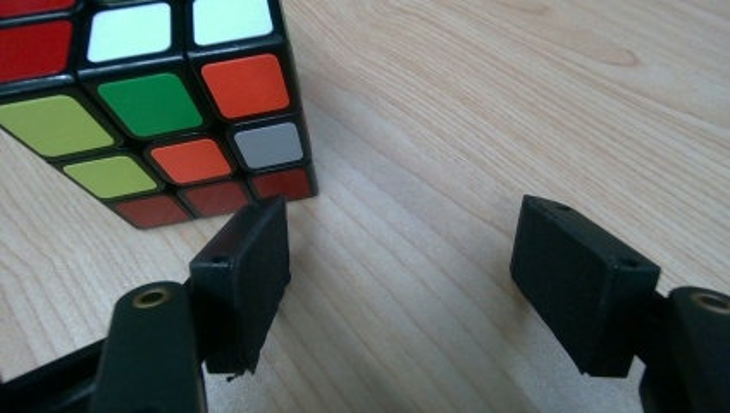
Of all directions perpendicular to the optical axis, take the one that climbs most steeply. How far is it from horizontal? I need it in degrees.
28

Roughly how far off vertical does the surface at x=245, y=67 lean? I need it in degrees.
5

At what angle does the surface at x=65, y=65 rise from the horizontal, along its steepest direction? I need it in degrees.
5

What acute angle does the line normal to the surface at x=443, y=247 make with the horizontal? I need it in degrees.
90

